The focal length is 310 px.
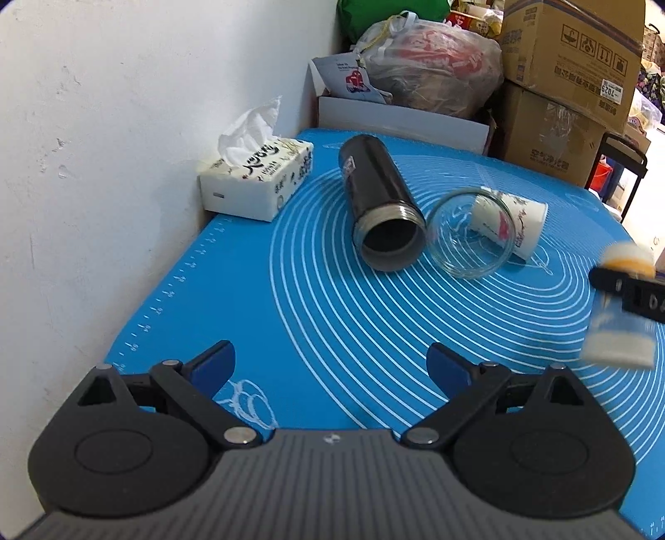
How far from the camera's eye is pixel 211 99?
0.935ft

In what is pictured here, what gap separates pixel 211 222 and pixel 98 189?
149mm

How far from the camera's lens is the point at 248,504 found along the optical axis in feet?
0.131

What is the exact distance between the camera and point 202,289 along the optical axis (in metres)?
0.245

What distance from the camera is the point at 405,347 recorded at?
0.706 feet

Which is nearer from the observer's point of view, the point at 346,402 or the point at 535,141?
the point at 346,402

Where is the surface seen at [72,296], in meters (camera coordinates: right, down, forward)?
(-0.193, 0.018, 0.167)

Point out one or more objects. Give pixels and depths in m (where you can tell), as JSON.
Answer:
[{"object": "clear glass jar", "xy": [472, 233]}, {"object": "black flask", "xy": [380, 208], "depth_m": 0.244}, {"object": "white printed paper cup", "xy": [530, 225], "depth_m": 0.266}, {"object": "tissue box", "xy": [258, 183], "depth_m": 0.295}]

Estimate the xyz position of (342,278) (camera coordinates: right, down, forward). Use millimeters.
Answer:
(7, 6, 266)

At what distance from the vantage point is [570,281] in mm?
282

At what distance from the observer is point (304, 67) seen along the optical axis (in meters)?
0.514

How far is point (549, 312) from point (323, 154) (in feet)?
1.328

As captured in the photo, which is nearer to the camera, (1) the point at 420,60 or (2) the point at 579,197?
(2) the point at 579,197

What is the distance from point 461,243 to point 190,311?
26.5 cm

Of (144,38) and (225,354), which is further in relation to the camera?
(144,38)

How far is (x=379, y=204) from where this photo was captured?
0.248 metres

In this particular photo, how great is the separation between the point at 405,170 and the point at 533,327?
31.7 centimetres

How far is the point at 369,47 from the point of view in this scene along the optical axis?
1.927ft
